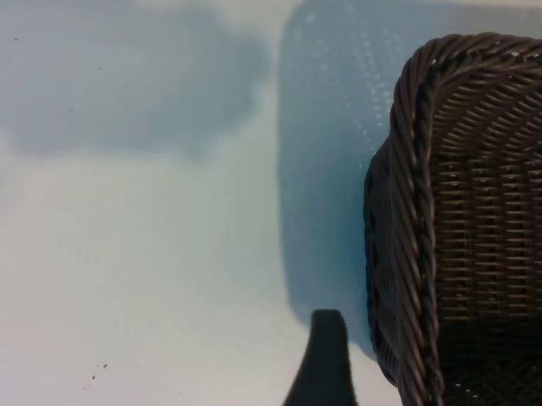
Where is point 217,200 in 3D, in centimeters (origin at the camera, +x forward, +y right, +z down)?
(23.2, -3.1, 0.4)

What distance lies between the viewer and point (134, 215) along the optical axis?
22.6 centimetres

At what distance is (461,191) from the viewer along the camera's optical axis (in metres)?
0.24

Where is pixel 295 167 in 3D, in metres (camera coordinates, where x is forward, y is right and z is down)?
(0.239, 0.011, -0.013)

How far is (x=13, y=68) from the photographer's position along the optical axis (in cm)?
21.5

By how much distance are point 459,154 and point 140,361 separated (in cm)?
20.0

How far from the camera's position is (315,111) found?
0.789 feet

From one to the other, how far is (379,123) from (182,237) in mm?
125

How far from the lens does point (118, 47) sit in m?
0.22

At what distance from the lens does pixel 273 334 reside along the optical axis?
9.38 inches

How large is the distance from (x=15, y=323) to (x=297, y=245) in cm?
14.5

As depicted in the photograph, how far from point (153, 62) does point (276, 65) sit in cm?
6.4

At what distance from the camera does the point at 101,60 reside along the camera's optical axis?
8.72 inches

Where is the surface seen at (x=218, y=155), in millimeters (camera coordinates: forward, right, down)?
(232, -31, -19)

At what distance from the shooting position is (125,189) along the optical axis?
0.23m

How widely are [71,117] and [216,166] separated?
7.5cm

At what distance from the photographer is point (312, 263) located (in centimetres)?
24.1
